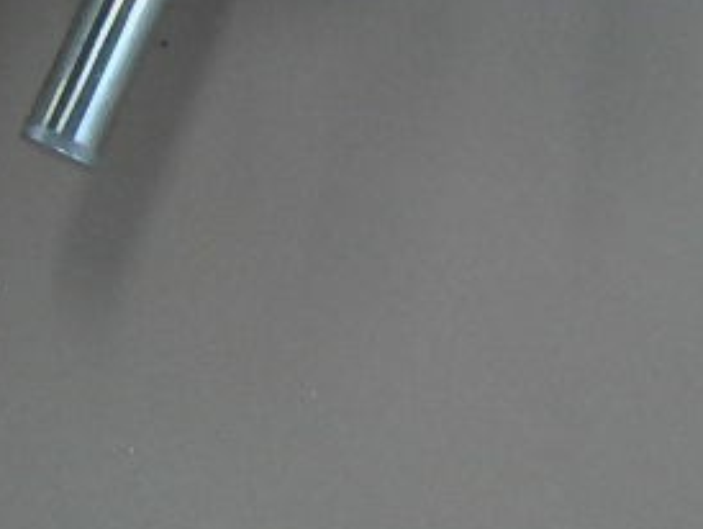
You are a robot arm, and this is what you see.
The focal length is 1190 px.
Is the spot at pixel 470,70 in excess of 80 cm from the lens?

No.

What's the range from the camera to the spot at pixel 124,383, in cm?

33.6 cm.

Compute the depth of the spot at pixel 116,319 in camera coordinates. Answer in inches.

13.2 in.

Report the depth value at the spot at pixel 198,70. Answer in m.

0.334 m.

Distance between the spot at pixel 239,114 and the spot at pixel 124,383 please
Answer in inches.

3.2 in.

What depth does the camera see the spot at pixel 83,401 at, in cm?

33.5 cm.

